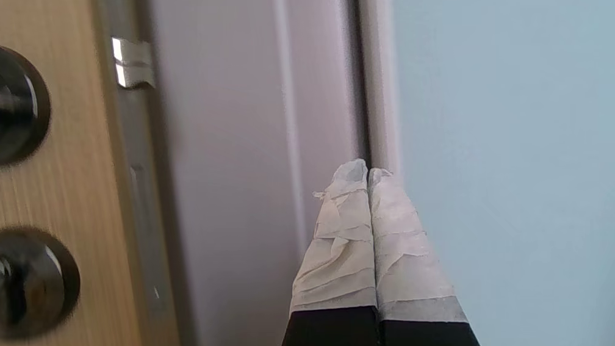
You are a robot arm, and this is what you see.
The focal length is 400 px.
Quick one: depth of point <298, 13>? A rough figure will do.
30cm
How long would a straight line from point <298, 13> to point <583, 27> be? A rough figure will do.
23cm
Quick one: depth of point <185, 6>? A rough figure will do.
30cm
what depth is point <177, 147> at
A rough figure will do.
30cm
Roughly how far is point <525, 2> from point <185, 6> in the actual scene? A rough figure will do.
26cm
